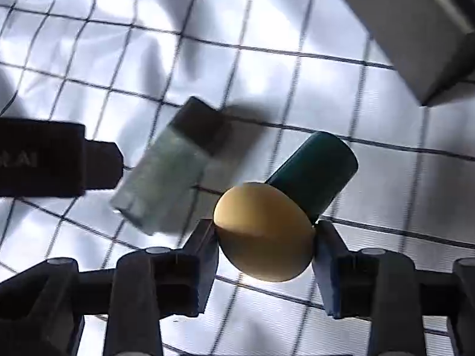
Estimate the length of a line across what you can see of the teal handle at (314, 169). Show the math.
Physical span ≈ 2.0 cm
Edge pixels: (294, 152), (340, 192)
Span in pixels = √((340 - 294)² + (192 - 152)²) = 61 px
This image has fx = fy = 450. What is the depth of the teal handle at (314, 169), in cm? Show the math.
Distance from the camera = focal length × physical span / span in pixels = 450 × 2.0 / 61 = 14.8 cm
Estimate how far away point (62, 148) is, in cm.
9.7
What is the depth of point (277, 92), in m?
0.231
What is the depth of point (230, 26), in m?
0.248
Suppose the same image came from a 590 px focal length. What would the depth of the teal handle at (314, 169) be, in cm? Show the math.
Distance from the camera = focal length × physical span / span in pixels = 590 × 2.0 / 61 = 19.3 cm
